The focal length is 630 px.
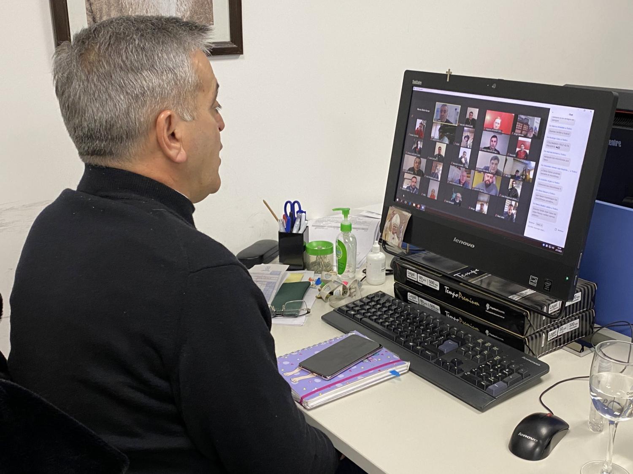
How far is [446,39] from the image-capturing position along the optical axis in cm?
238

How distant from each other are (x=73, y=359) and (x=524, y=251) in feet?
3.01

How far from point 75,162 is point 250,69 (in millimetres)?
600

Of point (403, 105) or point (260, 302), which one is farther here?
point (403, 105)

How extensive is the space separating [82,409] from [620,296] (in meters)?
1.15

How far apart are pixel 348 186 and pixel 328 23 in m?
0.57

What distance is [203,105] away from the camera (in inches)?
43.8

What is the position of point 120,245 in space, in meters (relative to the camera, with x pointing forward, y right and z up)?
(0.92, -0.29, -0.01)

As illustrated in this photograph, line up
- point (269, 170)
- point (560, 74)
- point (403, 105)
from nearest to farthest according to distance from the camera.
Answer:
1. point (403, 105)
2. point (269, 170)
3. point (560, 74)

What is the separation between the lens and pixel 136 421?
3.08 ft

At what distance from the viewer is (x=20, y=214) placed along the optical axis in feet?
5.42

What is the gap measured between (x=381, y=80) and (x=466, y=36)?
1.46ft

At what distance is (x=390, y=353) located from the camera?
4.34 ft

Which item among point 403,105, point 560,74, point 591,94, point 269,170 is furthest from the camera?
point 560,74

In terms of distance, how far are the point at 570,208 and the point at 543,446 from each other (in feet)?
1.56

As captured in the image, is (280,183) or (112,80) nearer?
(112,80)

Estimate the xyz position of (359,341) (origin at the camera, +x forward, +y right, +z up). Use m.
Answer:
(1.36, 0.09, -0.23)

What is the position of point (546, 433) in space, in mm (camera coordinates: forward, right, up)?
(1036, 381, -326)

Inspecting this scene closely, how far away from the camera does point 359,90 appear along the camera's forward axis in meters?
2.21

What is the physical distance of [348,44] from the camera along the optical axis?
2133 mm

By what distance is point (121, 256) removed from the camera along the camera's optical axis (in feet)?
3.01

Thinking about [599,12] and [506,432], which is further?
[599,12]

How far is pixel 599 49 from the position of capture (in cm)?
294
